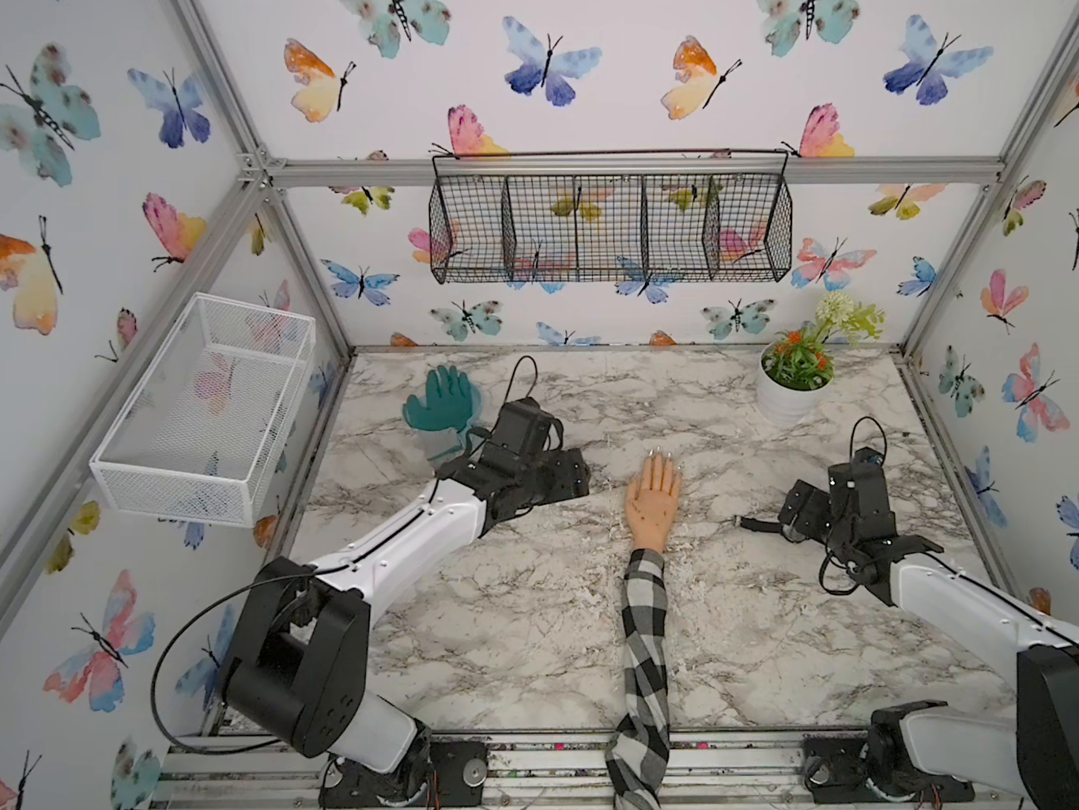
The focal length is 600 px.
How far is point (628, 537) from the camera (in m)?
0.966
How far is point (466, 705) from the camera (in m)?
0.815
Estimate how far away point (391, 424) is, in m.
1.114
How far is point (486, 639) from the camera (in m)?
0.870
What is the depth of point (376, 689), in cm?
83.2
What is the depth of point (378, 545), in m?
0.506
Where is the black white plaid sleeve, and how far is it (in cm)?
(645, 727), 74.5 cm
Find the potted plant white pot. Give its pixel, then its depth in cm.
(797, 366), 99.8 cm
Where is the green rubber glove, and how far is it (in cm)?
(451, 401), 113.9 cm
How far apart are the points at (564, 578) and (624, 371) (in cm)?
45.0
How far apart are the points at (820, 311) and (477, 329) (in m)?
0.670
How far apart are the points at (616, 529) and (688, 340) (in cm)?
48.4
